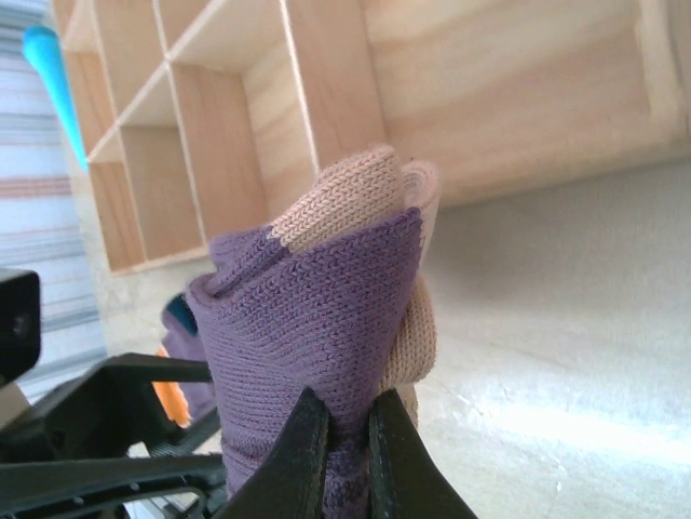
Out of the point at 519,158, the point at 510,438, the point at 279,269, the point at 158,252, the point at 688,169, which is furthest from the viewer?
the point at 158,252

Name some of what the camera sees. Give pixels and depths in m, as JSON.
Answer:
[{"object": "rolled sock", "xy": [323, 324], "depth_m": 0.076}, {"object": "tray", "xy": [323, 97], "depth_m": 0.171}]

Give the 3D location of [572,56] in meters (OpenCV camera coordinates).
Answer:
(0.075, -0.065, 0.138)

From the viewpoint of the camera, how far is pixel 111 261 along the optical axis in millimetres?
402

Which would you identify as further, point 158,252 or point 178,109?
point 158,252

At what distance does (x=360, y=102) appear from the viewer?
0.19 metres

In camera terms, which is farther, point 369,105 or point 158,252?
point 158,252

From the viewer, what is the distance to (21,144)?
682 mm

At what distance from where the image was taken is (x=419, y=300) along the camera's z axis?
0.09m

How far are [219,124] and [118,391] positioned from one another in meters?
0.16

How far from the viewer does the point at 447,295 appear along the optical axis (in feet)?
0.63

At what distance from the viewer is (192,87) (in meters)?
0.25

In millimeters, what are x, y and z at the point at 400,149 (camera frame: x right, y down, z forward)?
(26, -49, 194)

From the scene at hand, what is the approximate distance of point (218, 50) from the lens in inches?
9.45

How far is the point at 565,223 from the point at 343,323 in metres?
0.11

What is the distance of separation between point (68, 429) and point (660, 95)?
21.7 centimetres

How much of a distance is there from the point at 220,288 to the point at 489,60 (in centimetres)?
13.4

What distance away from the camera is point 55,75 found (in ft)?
1.70
